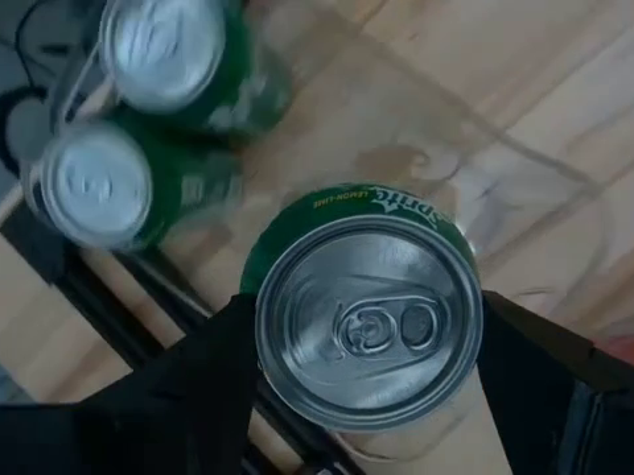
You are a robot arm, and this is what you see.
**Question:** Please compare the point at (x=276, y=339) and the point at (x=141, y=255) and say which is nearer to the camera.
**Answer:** point at (x=276, y=339)

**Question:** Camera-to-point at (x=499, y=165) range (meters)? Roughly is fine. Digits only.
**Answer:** 0.29

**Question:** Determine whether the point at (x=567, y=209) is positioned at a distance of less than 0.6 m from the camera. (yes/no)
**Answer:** yes

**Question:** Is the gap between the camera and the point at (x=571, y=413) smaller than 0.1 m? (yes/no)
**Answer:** yes

